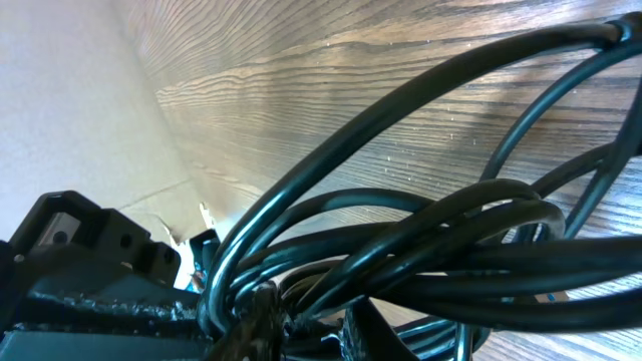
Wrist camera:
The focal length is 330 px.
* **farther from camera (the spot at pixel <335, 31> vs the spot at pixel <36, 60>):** spot at pixel <36, 60>
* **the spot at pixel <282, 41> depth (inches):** 10
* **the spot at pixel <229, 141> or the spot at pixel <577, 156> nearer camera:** spot at pixel <577, 156>
